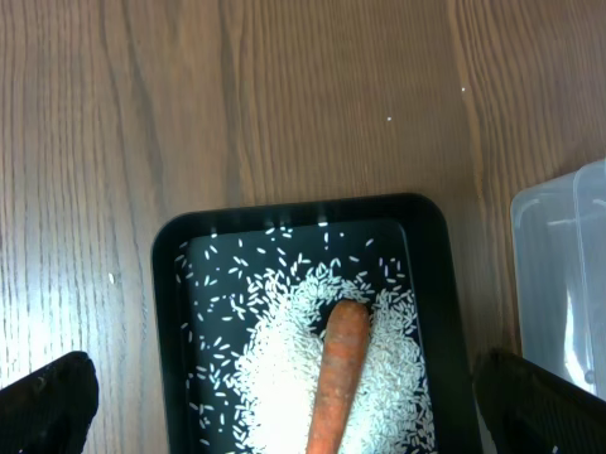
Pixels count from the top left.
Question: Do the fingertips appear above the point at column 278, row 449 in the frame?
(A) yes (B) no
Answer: (A) yes

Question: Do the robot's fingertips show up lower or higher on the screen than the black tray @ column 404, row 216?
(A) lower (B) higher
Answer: (A) lower

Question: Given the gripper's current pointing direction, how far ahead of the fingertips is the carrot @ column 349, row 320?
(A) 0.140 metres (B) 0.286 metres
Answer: (A) 0.140 metres

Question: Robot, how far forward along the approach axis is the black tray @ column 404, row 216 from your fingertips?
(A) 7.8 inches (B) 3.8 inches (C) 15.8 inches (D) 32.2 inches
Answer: (A) 7.8 inches

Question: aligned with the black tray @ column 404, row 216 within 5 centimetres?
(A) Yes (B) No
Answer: (B) No

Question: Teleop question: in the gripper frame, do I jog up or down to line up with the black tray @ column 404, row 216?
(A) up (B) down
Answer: (B) down

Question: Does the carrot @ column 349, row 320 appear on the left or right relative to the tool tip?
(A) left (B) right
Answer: (B) right

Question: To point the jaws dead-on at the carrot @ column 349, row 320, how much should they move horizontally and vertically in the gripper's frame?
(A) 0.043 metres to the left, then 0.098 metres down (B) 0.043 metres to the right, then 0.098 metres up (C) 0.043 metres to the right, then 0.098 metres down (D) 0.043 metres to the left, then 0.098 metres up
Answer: (C) 0.043 metres to the right, then 0.098 metres down

